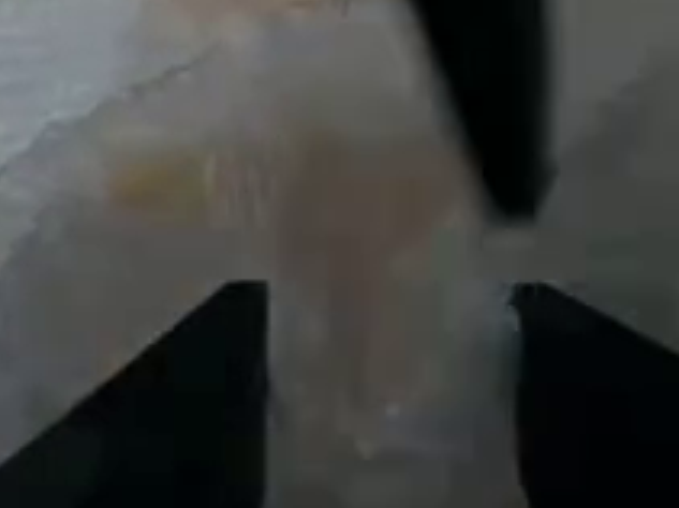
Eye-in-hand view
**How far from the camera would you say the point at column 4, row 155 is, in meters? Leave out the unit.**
0.289

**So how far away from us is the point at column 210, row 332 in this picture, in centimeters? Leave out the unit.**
9.1

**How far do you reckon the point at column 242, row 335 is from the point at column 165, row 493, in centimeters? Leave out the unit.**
2.8

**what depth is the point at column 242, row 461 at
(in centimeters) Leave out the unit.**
8.8

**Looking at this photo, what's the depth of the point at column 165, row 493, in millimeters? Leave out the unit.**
65

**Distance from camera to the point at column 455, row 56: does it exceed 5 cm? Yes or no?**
Yes

